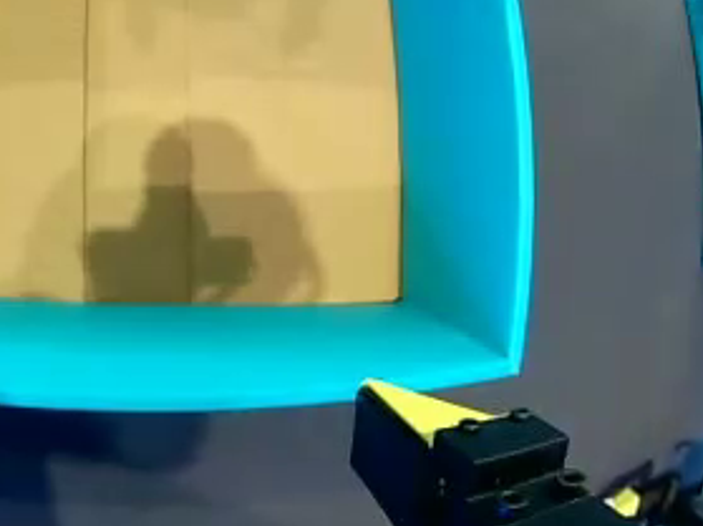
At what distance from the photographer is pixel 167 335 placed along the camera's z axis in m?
0.270

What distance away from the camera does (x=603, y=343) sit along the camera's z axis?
473 mm

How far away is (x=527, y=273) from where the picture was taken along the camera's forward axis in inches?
9.89

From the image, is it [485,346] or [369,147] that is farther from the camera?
[369,147]

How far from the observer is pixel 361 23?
0.343 m

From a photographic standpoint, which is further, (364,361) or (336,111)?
(336,111)

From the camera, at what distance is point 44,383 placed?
0.191 meters

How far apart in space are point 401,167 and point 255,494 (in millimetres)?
258

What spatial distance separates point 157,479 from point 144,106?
0.261 m

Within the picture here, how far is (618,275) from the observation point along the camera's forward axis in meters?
0.468

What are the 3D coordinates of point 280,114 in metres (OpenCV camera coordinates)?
(-0.043, -0.095, 0.332)

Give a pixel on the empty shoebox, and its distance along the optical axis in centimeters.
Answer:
[149,356], 23.9 centimeters

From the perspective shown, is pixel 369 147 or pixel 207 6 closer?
pixel 207 6

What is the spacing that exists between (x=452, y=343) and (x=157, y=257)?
7.29 inches

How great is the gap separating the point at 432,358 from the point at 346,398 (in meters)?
0.053

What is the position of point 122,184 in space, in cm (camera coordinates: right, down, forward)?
(-14.0, -4.8, 30.4)

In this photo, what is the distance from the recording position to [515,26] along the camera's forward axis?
0.234 meters

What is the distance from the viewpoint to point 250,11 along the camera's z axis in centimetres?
31.6
